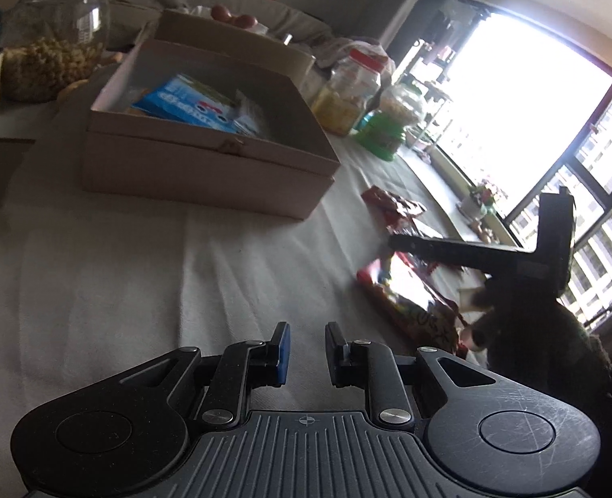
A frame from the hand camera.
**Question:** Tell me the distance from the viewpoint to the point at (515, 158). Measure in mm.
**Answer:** 2283

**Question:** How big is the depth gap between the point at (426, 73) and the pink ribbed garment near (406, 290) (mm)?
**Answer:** Not in this picture

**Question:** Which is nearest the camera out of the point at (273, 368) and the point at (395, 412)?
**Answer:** point at (395, 412)

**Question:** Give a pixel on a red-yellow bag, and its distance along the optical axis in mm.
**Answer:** (405, 297), 230 mm

